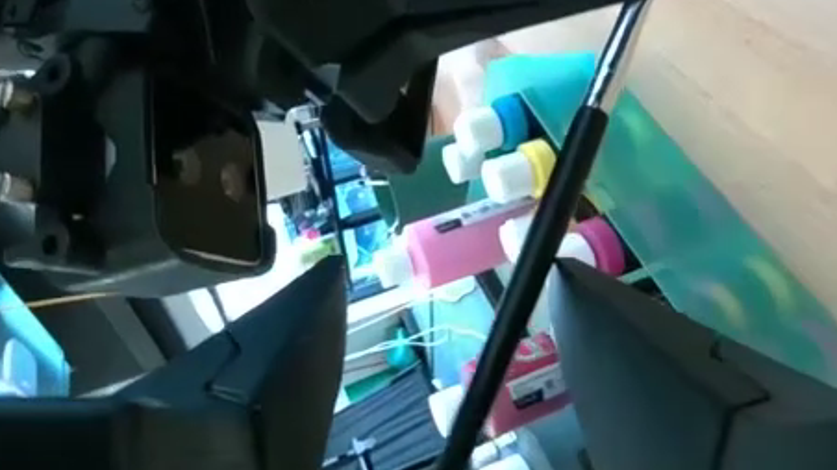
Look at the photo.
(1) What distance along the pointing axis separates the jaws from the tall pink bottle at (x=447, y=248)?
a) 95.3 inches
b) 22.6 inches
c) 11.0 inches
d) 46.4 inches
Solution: c
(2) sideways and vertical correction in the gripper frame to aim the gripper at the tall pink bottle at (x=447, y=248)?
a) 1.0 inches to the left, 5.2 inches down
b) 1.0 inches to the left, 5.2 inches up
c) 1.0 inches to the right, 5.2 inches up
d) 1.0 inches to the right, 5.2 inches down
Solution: d
